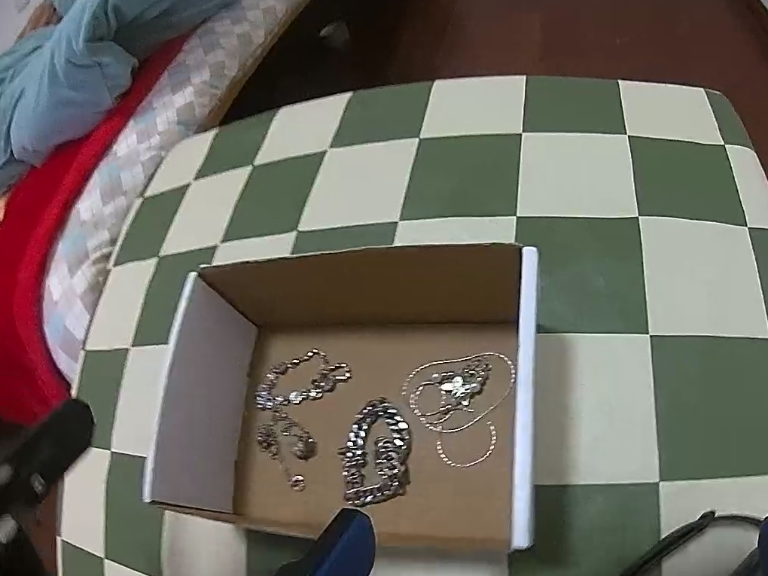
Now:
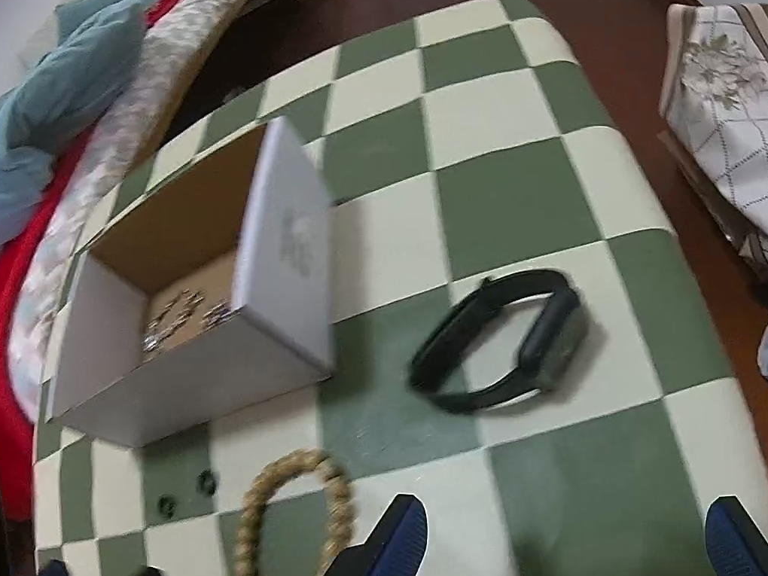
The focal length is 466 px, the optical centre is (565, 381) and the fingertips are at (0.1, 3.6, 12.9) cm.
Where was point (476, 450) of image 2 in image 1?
out of view
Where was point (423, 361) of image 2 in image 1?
[631, 572]
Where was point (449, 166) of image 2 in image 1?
[667, 335]
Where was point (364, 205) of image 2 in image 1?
[571, 347]
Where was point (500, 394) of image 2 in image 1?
out of view
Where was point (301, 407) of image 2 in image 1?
[488, 564]
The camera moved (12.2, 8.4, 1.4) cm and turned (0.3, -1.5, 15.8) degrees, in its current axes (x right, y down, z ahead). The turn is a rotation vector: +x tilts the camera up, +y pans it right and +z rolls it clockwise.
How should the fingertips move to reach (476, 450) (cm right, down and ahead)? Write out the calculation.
Match in image 1: out of view, so can't triangulate
Depth by eye ≈ 18.9 cm
Right of the camera = (x − centre x) × depth ÷ focal length = (476 − 565) × 18.9 ÷ 466 = -3.6 cm
Down from the camera = (y − centre y) × depth ÷ focal length = (450 − 381) × 18.9 ÷ 466 = 2.8 cm
Offset = (right, down, depth) − fingertips = (-3.6, 2.8, 18.9) − (0.1, 3.6, 12.9) = (-3.7, -0.8, 6.0) cm
Between the fingers? no
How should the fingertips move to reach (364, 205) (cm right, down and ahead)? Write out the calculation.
Match in image 1: (571, 347)
Lens distortion: too large to triangulate
Depth by eye ≈ 23.8 cm
Right of the camera ≈ -11.7 cm
Down from the camera ≈ -10.2 cm
Offset = (right, down, depth) − fingertips = (-11.7, -10.2, 23.8) − (0.1, 3.6, 12.9) = (-11.8, -13.8, 10.9) cm
Between the fingers? no
